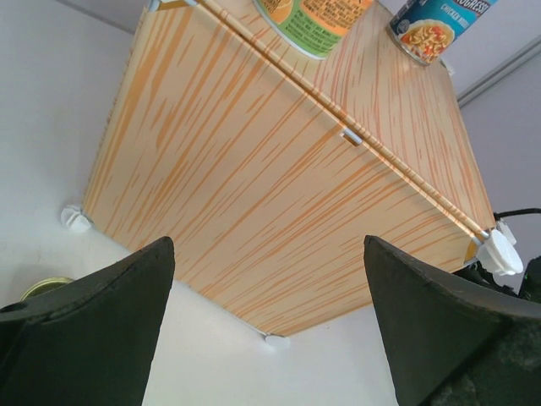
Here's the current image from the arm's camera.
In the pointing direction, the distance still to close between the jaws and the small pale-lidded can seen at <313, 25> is 157mm.
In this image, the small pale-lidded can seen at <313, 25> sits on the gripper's right.
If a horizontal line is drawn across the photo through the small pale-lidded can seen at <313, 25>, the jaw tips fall below it.
